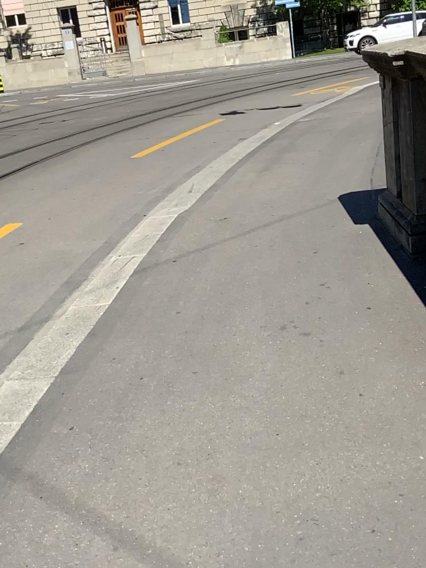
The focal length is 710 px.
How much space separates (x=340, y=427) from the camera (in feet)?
7.78

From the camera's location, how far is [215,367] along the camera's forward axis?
9.52 feet

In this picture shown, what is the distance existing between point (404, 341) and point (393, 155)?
1.33 meters

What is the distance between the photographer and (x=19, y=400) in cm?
287

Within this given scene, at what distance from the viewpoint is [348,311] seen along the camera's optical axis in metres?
3.24

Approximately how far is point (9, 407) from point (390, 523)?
1.57 meters

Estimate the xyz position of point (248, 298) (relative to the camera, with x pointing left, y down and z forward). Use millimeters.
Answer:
(-176, 69, 3517)

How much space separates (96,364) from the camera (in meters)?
3.07

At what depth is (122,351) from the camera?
3.16 m

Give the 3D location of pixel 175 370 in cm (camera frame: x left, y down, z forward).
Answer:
(15, 36, 292)

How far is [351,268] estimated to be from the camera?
3742mm

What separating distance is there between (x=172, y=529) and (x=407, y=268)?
2132mm

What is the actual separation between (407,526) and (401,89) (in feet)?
7.74

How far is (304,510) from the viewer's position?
203 cm

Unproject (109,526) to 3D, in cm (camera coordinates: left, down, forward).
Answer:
(30, 70, 209)

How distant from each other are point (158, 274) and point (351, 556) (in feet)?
7.74

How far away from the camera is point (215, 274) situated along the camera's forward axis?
3.86m
